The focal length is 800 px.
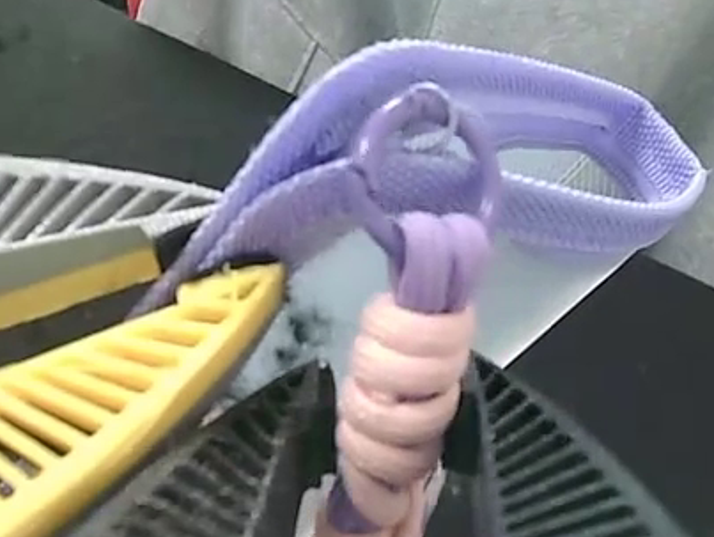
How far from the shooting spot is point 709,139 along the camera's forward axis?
533 mm

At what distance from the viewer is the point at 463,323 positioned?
0.383 feet

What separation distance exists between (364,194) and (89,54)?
53.3cm

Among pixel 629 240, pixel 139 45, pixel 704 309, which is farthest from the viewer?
pixel 139 45

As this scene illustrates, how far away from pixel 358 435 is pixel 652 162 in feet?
0.348

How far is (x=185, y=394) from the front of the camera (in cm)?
11.8

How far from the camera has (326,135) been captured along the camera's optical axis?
0.135 meters

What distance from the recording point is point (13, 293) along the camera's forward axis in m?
0.135

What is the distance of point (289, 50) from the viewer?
2.147ft

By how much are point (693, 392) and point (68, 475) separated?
35.6cm

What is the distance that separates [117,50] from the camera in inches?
24.17

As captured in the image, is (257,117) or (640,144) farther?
(257,117)

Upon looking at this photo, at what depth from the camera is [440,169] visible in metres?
0.132

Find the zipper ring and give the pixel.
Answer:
(424,153)

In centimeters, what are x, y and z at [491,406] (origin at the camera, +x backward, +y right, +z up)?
(-11.8, 2.0, -2.0)

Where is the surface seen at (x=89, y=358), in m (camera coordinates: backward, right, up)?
(-0.122, -0.040, -0.013)

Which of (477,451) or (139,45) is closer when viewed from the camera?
(477,451)

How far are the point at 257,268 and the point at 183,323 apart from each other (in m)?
0.020
